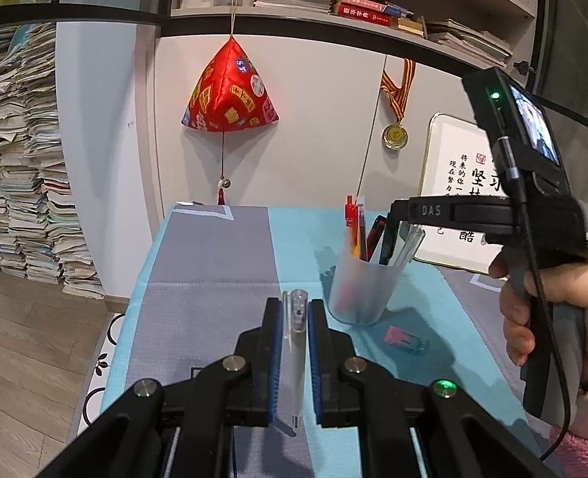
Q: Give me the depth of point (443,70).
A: 22.5 inches
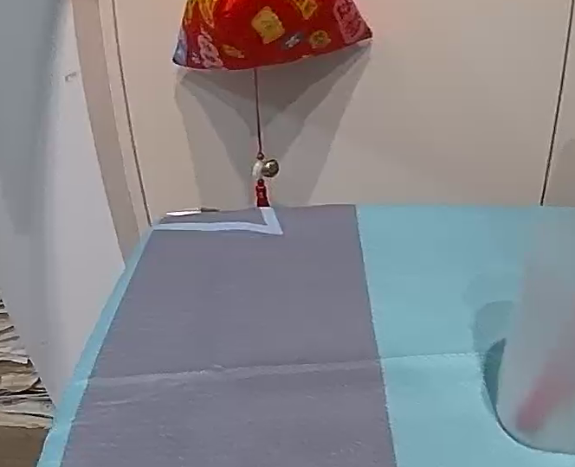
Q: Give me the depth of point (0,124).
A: 23.0 inches
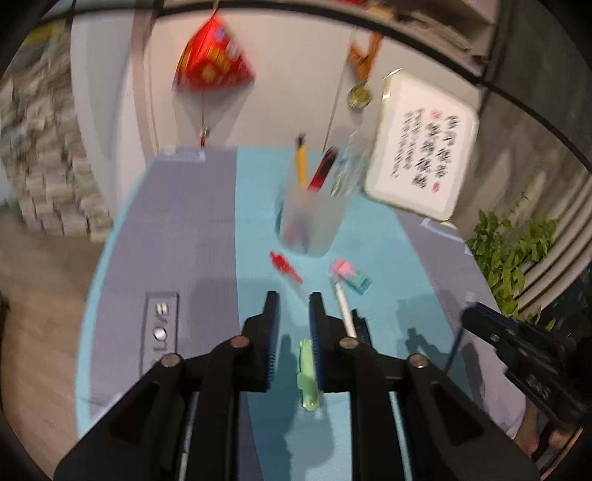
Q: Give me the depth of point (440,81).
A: 18.5 inches
